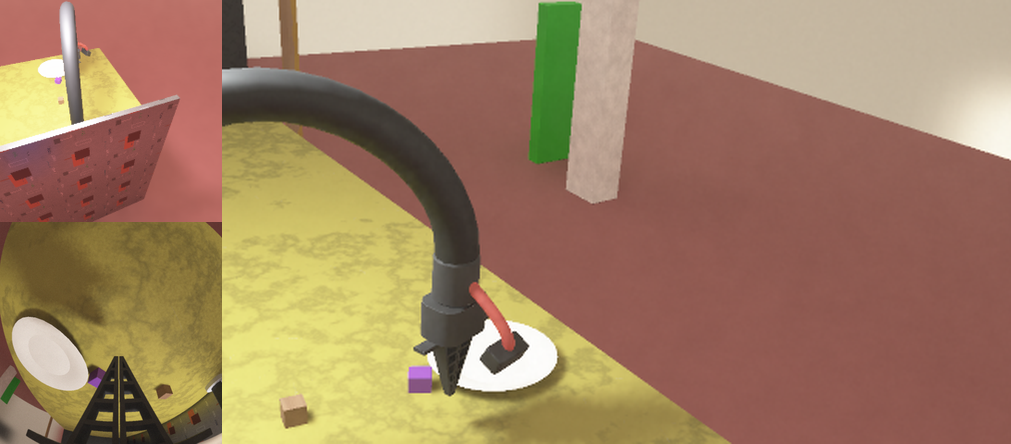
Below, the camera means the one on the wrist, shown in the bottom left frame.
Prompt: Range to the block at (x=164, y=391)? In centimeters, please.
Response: 18.9 centimeters

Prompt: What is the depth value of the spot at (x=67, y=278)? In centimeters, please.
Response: 11.6 centimeters

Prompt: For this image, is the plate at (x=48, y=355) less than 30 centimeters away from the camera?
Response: yes

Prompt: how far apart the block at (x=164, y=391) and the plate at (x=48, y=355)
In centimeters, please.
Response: 25.7 centimeters

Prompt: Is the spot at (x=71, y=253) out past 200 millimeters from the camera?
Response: no

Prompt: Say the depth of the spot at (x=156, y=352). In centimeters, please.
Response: 16.1 centimeters

